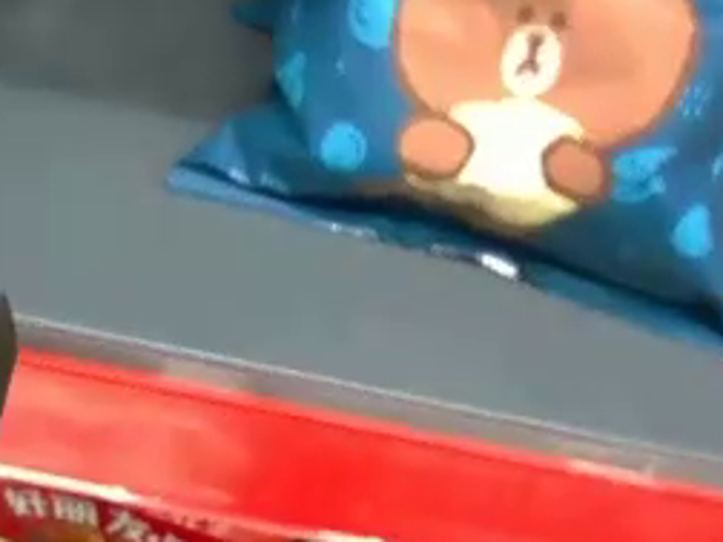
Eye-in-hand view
Question: Pick the nearer of the spot at (187, 500) and the spot at (133, 199).
Answer: the spot at (187, 500)

Question: distance camera the spot at (262, 345)
Answer: 26 cm

Question: Does the gap between the lens and the spot at (506, 457) exceed 20 cm?
Answer: yes

